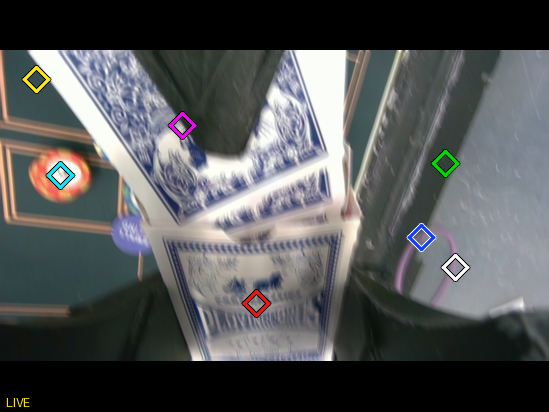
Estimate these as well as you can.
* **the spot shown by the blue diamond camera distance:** 37.2 centimeters.
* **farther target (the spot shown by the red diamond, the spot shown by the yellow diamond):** The spot shown by the yellow diamond.
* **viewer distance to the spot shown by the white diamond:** 40.5 centimeters.
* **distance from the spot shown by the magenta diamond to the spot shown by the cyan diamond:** 24.3 centimeters.
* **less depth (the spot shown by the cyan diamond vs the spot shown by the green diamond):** The spot shown by the cyan diamond.
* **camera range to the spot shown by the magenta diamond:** 6.9 centimeters.
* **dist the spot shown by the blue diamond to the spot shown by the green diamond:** 10.1 centimeters.
